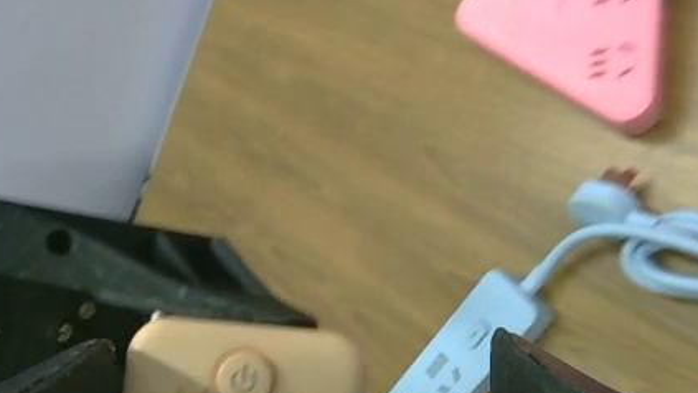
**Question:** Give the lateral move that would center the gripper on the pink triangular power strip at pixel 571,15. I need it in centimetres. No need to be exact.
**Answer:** 15 right

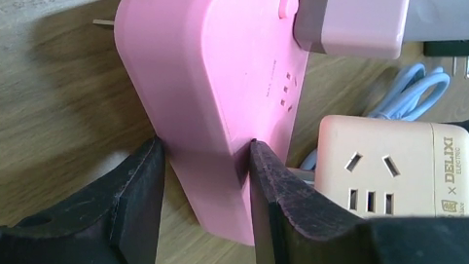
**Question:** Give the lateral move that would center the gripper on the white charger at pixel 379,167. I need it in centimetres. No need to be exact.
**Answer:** 7 right

